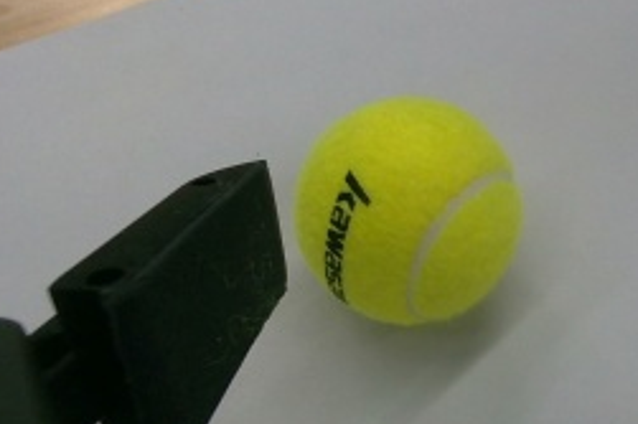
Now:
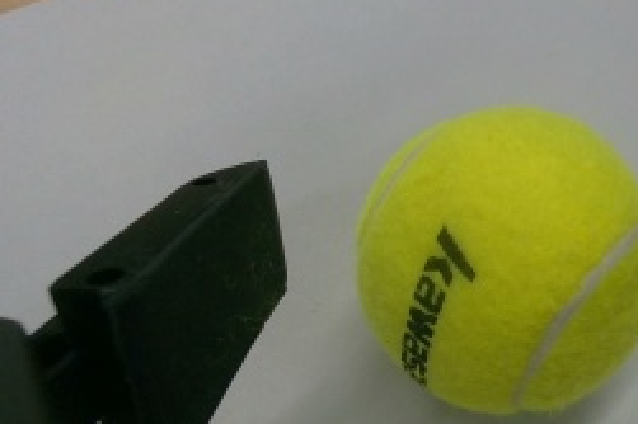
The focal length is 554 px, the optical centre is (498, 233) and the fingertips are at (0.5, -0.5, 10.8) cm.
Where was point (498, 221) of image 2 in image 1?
[386, 164]
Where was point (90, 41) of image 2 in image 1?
[85, 67]
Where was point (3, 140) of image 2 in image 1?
[11, 146]
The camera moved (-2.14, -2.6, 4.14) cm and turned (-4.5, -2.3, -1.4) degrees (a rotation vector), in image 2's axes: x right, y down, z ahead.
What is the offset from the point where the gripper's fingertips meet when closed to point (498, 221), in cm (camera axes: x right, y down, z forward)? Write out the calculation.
Match in image 1: (386, 164)
Lens distortion: small
With the camera's turn undone = (386, 164) rotated by (4.5, 2.3, 1.4) degrees = (410, 117)
Parallax in y = 117 - 221 = -104 px
Pixels from centre = 117 - 233 = -116 px
Depth = (focal length × move down - pixels from centre × move ahead) / parallax = (554 × (-2.6) - (-116) × 4.14) / (-104) = (-1440.4 - (-480.24)) / (-104) = -960.16 / (-104) = 9.2 cm
Right of the camera = (x - centre x) × depth / focal length = (498 - 498) × 9.2 / 554 = 0.0 cm
Down from the camera = (y - centre y) × depth / focal length = (221 - 233) × 9.2 / 554 = -0.2 cm
Offset = (right, down, depth) - fingertips = (0.0, -0.2, 9.2) - (0.5, -0.5, 10.8) = (-0.5, 0.3, -1.6) cm
Would closing now pinch that exact spot? yes
